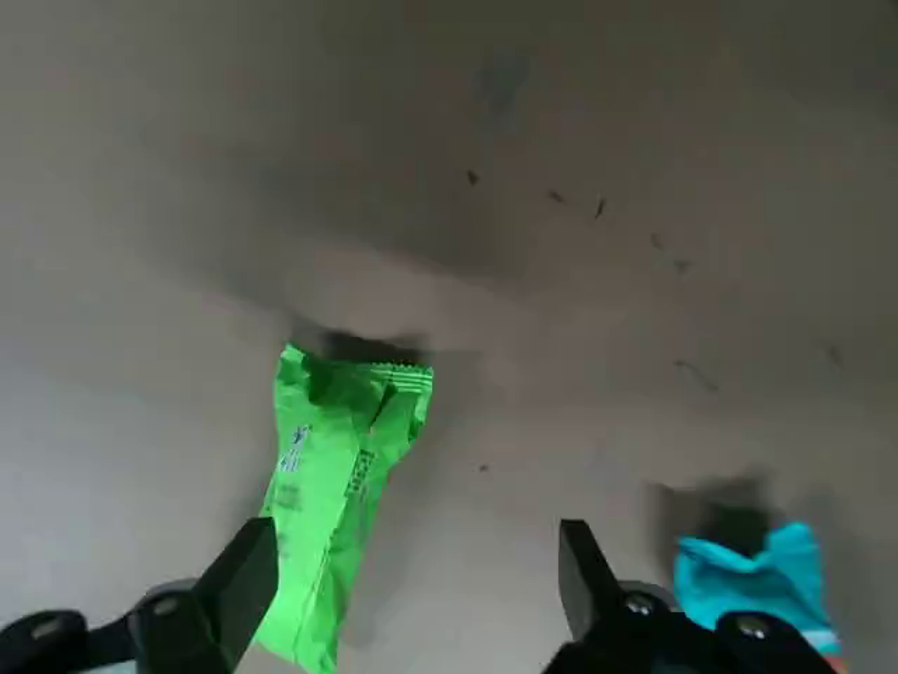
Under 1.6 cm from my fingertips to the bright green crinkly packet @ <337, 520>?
no
